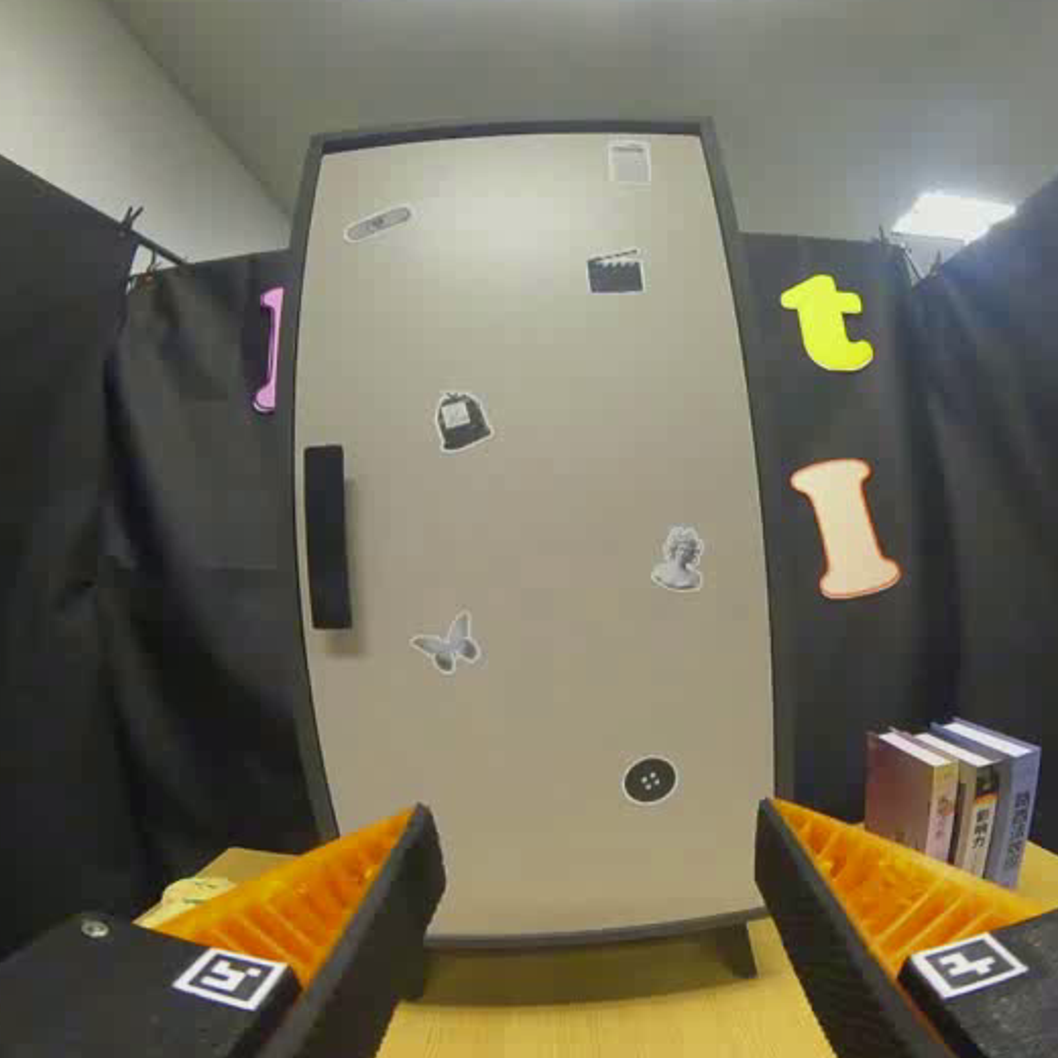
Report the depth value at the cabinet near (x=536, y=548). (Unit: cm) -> 44.4 centimeters.
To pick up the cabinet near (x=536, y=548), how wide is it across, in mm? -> 318 millimeters.
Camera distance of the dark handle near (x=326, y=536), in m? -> 0.412 meters.
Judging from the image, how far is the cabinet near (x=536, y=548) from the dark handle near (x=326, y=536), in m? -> 0.141 meters.
